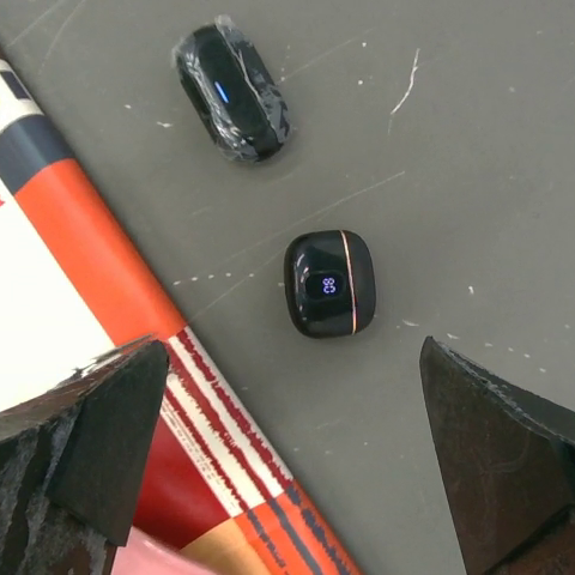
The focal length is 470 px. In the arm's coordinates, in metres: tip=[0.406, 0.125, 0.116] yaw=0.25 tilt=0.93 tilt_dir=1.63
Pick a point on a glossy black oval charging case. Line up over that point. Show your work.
Glossy black oval charging case: pixel (327, 264)
Going straight down, the gripper lands at: (249, 337)
Error right in the picture ≈ 0.033 m
Error up in the picture ≈ 0.036 m
Picture right, in the arm's axes = (cos(yaw), sin(yaw)) = (cos(0.25), sin(0.25)) = (0.969, 0.247)
Picture up, in the arm's axes = (-sin(yaw), cos(yaw)) = (-0.247, 0.969)
Move = error right × picture right + error up × picture up = 0.033 × (0.969, 0.247) + 0.036 × (-0.247, 0.969) = (0.023, 0.043) m
Goal = tip + move = (0.406, 0.125) + (0.023, 0.043) = (0.429, 0.168) m
Distance to move = √(0.023² + 0.043²) = 0.049 m
Already lined up (within 0.02 m)? 0.049 ≥ 0.02, so no
